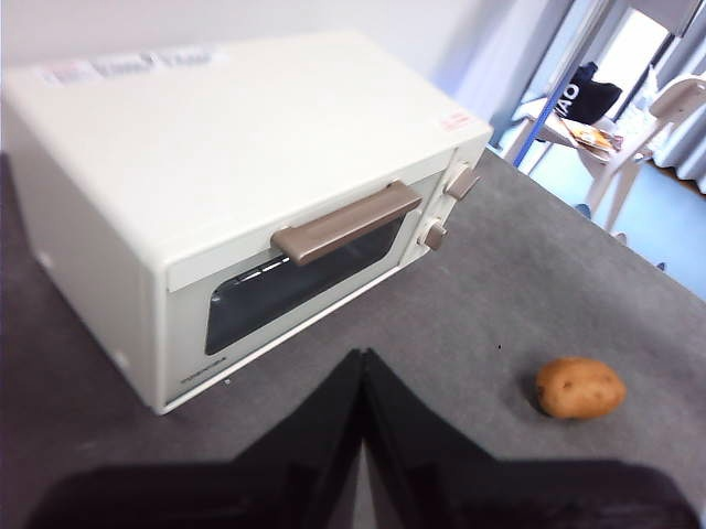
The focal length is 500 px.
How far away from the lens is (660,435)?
0.553 m

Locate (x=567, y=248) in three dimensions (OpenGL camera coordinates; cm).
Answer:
(30.9, 2.5, -75.4)

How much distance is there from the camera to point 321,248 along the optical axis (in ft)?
1.100

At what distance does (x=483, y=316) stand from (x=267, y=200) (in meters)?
0.362

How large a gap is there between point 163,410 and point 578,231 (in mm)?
659

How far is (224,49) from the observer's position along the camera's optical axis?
17.54 inches

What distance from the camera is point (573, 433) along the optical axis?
1.713ft

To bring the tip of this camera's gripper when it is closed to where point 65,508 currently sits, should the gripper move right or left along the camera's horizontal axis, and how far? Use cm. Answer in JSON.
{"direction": "left", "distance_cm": 3.2}

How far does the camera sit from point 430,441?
0.084 meters

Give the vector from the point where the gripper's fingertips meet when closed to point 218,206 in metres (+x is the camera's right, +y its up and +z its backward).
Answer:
(-0.089, 0.066, -0.188)

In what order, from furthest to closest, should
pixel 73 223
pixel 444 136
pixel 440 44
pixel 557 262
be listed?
1. pixel 440 44
2. pixel 557 262
3. pixel 444 136
4. pixel 73 223

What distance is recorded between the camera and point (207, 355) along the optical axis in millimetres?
387

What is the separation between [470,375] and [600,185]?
150.0 cm

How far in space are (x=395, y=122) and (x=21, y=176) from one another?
0.989ft

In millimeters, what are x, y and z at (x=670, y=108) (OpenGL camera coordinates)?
(946, 481, -1541)

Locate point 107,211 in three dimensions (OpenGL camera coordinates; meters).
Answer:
(-0.147, 0.031, -0.292)

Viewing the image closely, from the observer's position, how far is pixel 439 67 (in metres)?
1.152

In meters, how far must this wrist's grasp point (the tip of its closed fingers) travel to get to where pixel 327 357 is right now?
0.388

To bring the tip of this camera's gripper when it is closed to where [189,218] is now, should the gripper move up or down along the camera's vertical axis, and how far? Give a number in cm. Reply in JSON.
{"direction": "up", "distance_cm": 5.7}

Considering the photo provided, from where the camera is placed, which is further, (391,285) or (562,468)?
(391,285)

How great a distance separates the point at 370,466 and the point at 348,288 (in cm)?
39.3

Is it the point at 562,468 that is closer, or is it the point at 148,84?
the point at 562,468

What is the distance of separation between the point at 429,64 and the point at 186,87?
839mm

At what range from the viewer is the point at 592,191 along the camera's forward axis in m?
1.803

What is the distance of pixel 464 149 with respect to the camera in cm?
47.3

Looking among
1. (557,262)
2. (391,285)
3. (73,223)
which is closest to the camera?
(73,223)

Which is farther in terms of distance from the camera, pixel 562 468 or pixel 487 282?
pixel 487 282
